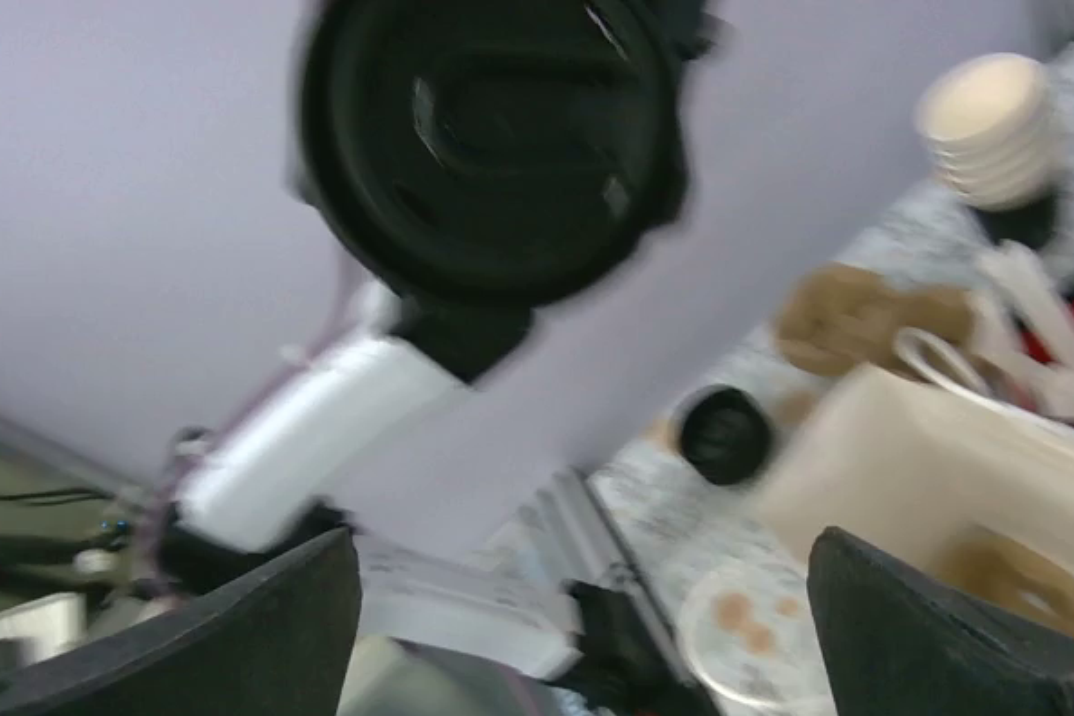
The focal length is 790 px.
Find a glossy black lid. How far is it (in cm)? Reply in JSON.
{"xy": [492, 134], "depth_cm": 17.1}
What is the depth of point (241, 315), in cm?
71.2
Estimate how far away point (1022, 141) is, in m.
0.610
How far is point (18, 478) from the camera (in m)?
0.706
